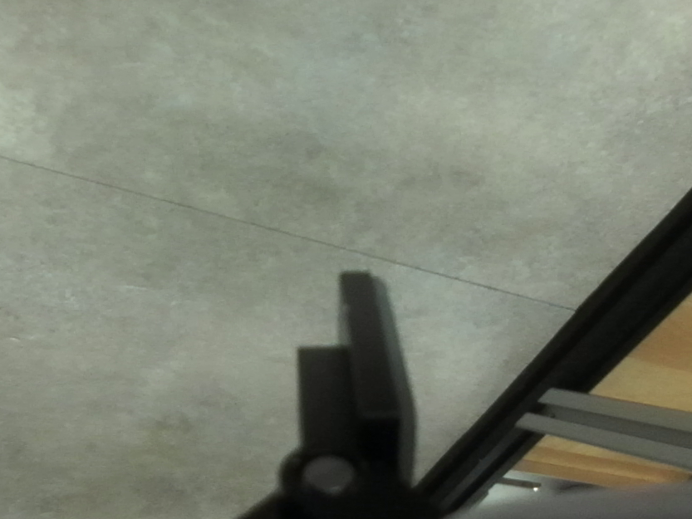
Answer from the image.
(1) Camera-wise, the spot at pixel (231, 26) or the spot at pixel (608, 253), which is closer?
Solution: the spot at pixel (231, 26)
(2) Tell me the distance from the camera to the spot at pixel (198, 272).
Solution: It's about 34 centimeters away.
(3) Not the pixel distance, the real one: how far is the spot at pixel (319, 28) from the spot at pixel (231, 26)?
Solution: It's about 3 centimeters.
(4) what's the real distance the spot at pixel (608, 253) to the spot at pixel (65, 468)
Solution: 26 centimeters or so.
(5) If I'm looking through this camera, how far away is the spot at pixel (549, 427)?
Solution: Somewhere near 38 centimeters.
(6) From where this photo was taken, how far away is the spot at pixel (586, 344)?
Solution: Roughly 38 centimeters from the viewpoint.
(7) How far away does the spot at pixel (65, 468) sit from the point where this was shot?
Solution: It's about 41 centimeters away.
